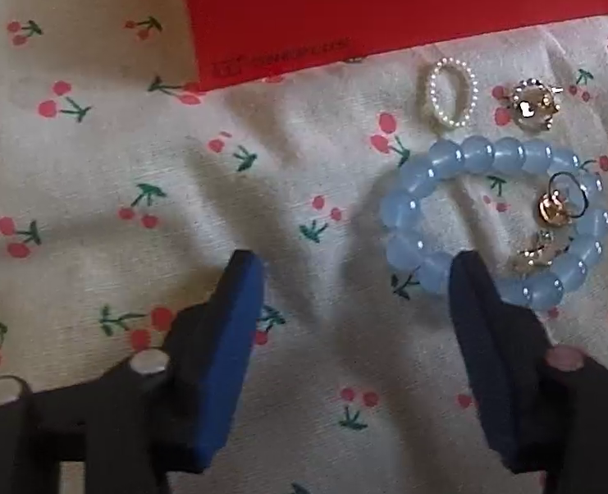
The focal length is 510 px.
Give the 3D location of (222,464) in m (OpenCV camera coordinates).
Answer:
(-0.021, 0.056, 0.118)

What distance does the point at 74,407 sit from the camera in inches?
3.11

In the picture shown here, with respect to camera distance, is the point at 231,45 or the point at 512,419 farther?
the point at 231,45

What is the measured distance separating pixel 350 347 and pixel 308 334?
1.2 centimetres

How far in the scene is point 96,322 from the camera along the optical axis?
0.122 meters

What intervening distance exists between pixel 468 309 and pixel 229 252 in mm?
62

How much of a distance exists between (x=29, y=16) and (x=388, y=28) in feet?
0.381

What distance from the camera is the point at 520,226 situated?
14.3cm

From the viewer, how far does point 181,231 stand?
12.9cm

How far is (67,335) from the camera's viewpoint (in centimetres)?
12.1

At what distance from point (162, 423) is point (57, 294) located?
0.063 meters

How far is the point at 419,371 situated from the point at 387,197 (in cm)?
5.0

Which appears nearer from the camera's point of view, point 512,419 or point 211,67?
point 512,419

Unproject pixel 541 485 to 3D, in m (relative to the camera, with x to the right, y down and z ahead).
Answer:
(0.062, 0.070, 0.119)

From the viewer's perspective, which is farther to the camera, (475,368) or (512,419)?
(475,368)

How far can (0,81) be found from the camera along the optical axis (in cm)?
12.4

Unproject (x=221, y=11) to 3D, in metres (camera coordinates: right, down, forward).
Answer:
(-0.021, -0.057, 0.114)

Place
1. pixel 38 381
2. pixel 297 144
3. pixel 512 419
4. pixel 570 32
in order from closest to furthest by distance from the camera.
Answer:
pixel 512 419 → pixel 38 381 → pixel 297 144 → pixel 570 32

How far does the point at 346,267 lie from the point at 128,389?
0.073 metres

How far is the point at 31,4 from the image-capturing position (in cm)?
13.4

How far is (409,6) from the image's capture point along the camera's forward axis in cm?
13.2

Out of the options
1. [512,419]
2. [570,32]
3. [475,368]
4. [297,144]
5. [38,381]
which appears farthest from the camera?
[570,32]

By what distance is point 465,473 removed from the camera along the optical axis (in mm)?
121
